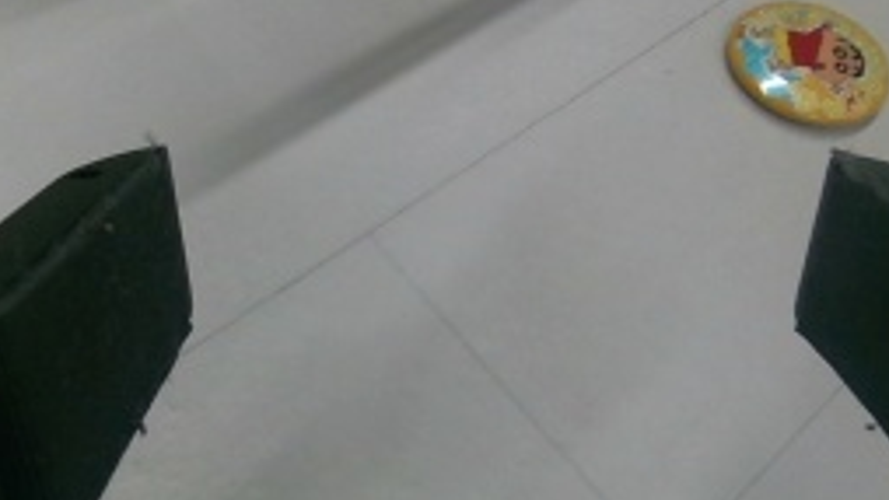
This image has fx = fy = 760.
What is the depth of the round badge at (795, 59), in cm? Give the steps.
Physical span ≈ 4.4 cm
Endpoints: (729, 37), (888, 90)
Apparent span = √((888 − 729)² + (90 − 37)²) = 168 px
Distance = focal length × physical span / apparent span = 760 × 4.4 / 168 = 19.9 cm
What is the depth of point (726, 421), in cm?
15.8
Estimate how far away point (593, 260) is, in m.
0.17
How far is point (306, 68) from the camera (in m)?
0.19
